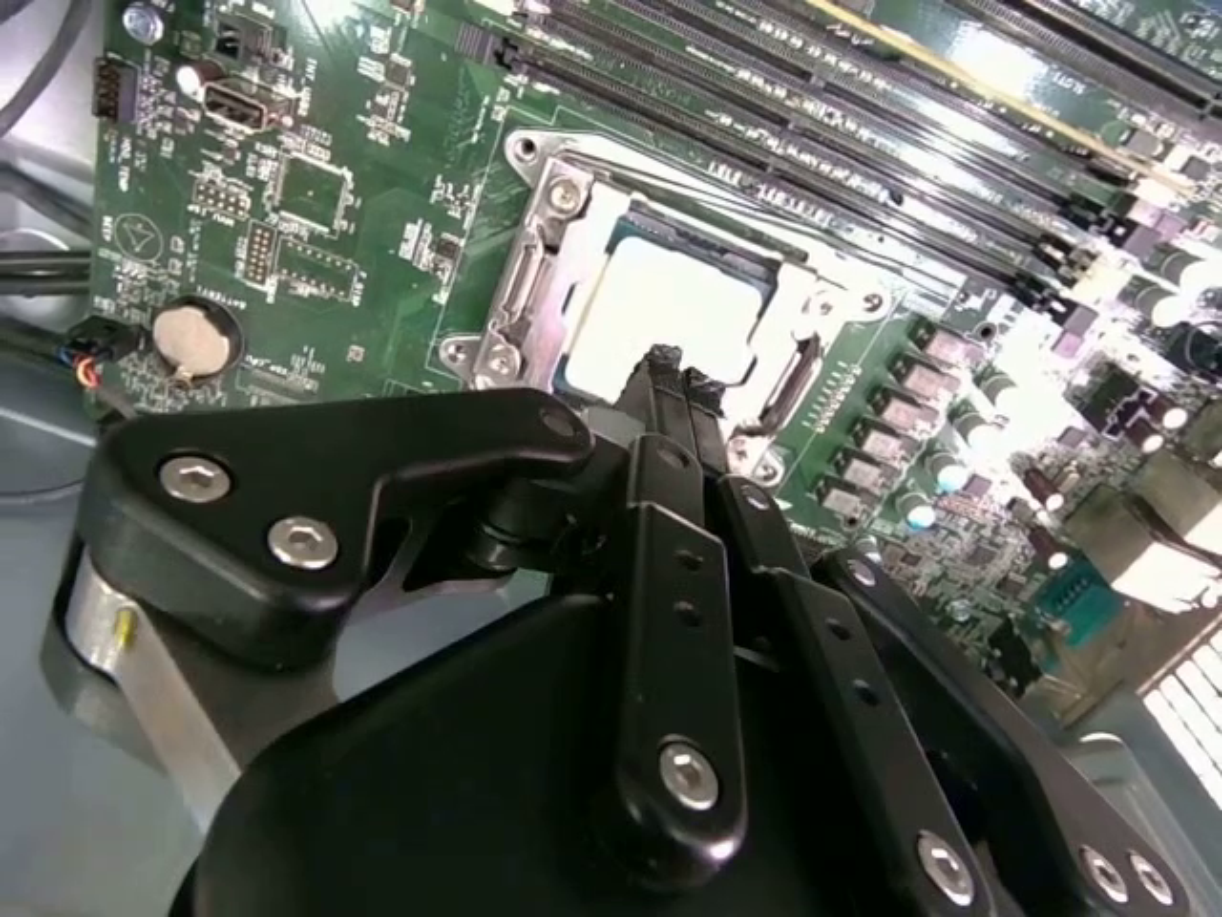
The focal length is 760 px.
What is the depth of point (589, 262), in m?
0.183
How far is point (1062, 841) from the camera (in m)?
0.078
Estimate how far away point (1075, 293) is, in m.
0.175
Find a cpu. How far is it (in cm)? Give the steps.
Position in the image: (659, 308)
Opposite edges: (591, 305), (745, 367)
Span in pixels = √((745 - 591)² + (367 - 305)²) = 166 px
Real span ≈ 4.3 cm
Distance = focal length · real span / span in pixels = 760 · 4.3 / 166 = 19.7 cm
